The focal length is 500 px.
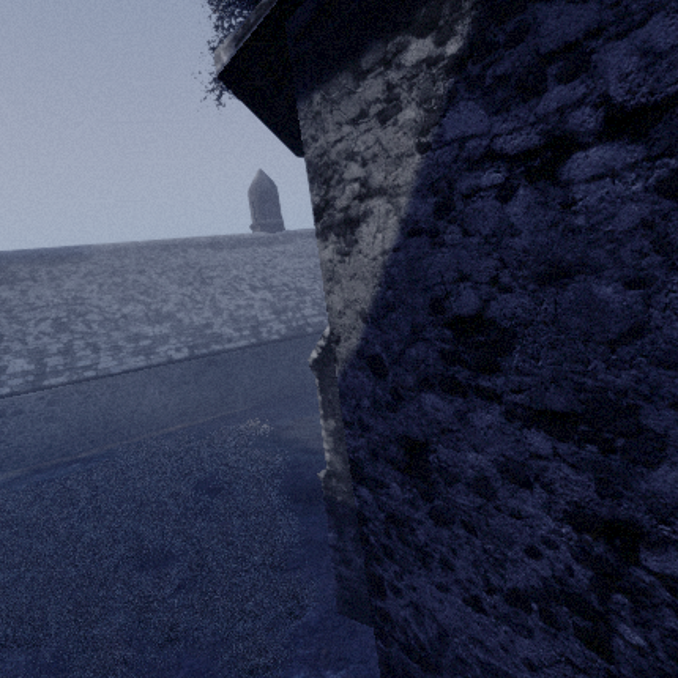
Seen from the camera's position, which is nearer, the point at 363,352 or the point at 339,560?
the point at 363,352

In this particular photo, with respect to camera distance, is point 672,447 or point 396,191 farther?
point 396,191

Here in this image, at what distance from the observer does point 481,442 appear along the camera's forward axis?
306 centimetres

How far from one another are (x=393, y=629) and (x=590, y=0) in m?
4.32

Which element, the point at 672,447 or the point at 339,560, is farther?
the point at 339,560

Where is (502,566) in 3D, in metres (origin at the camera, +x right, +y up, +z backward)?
(0.93, -1.29, -3.13)

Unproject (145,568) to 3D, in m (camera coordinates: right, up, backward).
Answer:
(-3.97, -4.62, -10.63)

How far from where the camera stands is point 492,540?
3.15 m

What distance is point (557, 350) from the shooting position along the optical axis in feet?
8.30

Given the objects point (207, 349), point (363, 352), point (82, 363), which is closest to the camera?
point (363, 352)

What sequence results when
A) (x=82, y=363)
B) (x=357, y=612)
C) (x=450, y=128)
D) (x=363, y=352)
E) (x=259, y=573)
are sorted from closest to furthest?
1. (x=450, y=128)
2. (x=363, y=352)
3. (x=357, y=612)
4. (x=259, y=573)
5. (x=82, y=363)

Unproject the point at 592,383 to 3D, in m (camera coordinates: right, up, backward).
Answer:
(1.16, -0.19, -2.42)

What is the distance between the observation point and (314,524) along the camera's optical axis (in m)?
11.6

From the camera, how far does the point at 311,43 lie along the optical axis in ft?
12.0

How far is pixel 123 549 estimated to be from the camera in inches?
433

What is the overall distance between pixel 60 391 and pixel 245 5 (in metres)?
19.8

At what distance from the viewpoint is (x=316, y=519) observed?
11.8 meters

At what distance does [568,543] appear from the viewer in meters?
2.72

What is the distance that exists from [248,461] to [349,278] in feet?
41.0

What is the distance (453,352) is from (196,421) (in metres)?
21.1

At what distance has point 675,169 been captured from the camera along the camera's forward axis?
1948 mm

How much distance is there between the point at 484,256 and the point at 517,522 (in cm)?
148

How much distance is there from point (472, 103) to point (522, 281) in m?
0.98
